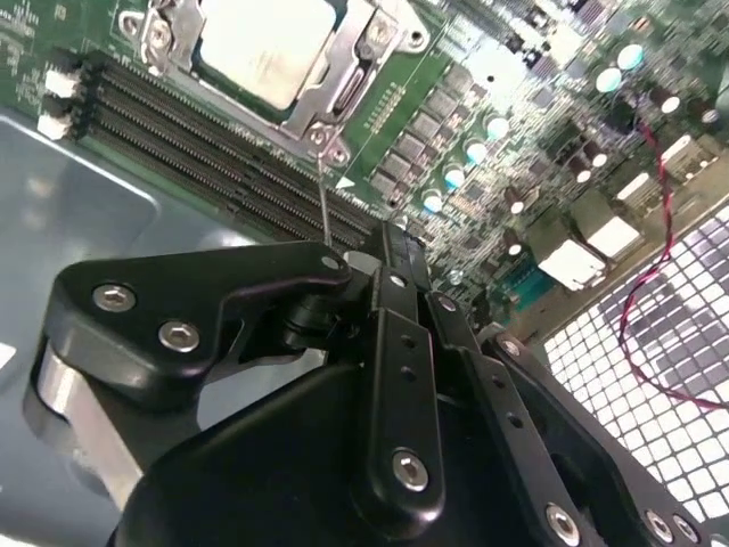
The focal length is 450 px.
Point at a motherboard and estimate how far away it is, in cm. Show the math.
Position in the image: (480, 124)
Endpoints: (115, 162), (712, 162)
Apparent span = 712 - 115 = 597 px
Actual span: about 25.2 cm
Distance from the camera = focal length * actual span / apparent span = 450 * 25.2 / 597 = 19.0 cm
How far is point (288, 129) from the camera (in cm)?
18.8
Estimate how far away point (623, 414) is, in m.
0.15
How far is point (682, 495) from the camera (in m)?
0.12
